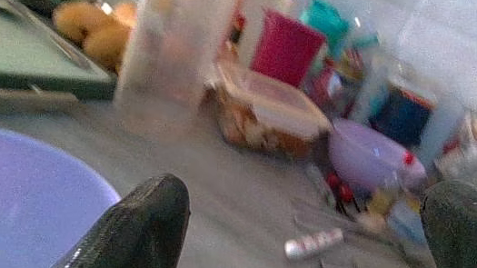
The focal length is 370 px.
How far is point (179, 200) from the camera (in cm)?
9.0
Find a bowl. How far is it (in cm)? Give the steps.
Pixel: (361, 156)
Edges: (329, 143), (418, 184)
Span in pixels = sqrt((418 - 329)^2 + (184 - 143)^2) = 98 px
Actual span ≈ 12.4 cm
Distance from the camera = focal length * actual span / span in pixels = 370 * 12.4 / 98 = 46.8 cm
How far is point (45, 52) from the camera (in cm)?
40.1
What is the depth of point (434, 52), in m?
0.583
